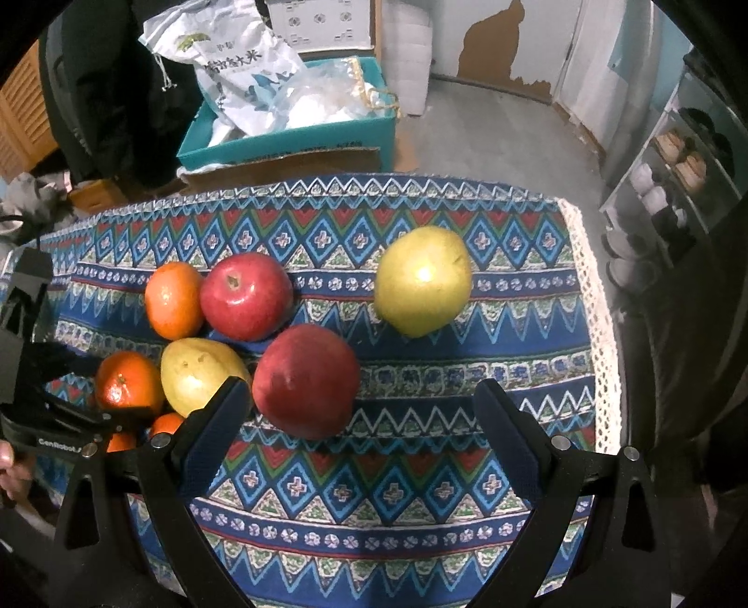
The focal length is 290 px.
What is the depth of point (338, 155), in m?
0.399
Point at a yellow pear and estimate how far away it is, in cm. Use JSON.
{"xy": [424, 275], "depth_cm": 17.4}
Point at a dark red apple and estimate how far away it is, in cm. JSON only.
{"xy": [307, 376], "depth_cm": 15.3}
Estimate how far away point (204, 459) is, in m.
0.070
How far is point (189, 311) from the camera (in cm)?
19.1
